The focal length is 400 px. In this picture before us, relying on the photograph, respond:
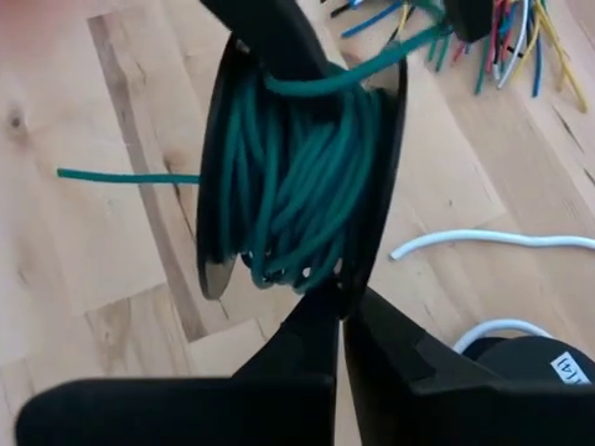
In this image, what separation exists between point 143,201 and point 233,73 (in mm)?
144

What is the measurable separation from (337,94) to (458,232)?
0.150 metres

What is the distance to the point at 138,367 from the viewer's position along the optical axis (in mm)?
182

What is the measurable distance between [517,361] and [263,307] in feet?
0.361

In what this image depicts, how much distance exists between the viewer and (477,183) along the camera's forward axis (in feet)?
0.704

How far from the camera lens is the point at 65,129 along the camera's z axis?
0.217 meters

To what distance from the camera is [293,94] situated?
7.3 cm

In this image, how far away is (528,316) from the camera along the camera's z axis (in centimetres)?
19.4

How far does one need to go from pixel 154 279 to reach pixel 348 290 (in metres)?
0.135

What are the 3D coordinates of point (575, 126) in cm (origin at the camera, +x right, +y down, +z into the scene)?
(16.0, -5.5, 22.7)

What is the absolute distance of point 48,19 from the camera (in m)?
0.237

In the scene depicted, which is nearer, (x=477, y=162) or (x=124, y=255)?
(x=124, y=255)

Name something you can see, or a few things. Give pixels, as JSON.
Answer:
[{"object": "teal-green wire", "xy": [301, 186]}]

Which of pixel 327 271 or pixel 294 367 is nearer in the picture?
pixel 294 367

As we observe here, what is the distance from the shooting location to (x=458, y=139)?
0.222 metres

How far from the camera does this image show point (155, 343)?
0.185 metres

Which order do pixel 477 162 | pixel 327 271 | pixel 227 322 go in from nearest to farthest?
pixel 327 271 → pixel 227 322 → pixel 477 162

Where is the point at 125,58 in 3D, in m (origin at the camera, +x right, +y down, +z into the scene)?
(-0.099, -0.094, 0.231)
